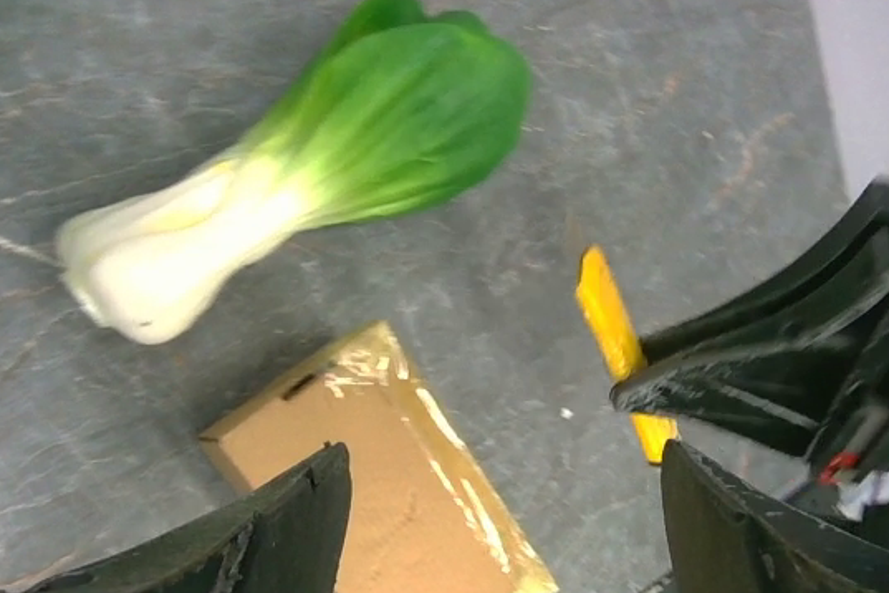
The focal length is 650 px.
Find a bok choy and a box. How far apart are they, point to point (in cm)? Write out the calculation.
Bok choy: pixel (406, 111), depth ~ 30.0 cm
Box: pixel (442, 580), depth ~ 32.2 cm
Gap across the image ~ 22.5 cm
Depth gap = 32.2 - 30.0 = 2.2 cm
Distance = sqrt(gap across the image**2 + depth gap**2) = sqrt(22.5**2 + 2.2**2) = 22.6 cm
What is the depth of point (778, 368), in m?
0.236
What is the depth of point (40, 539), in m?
0.269
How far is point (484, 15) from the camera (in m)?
0.417
